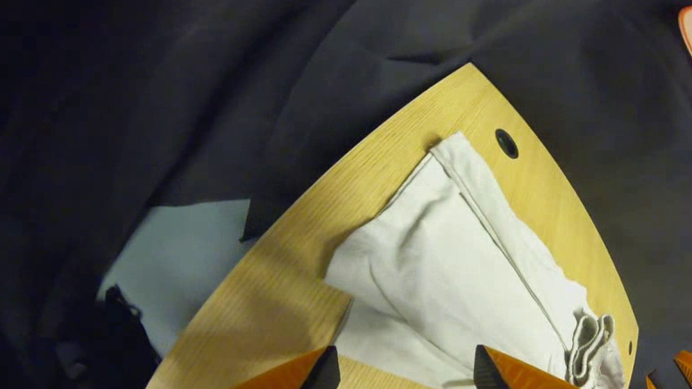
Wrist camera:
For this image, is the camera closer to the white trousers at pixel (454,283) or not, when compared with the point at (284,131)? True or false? True.
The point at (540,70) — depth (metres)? 0.415 metres.
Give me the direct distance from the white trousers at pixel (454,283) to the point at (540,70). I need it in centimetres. 48.9 centimetres.
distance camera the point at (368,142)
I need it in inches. 12.3 inches.
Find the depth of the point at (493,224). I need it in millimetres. 346 millimetres.
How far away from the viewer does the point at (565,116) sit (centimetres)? 44.0 centimetres.
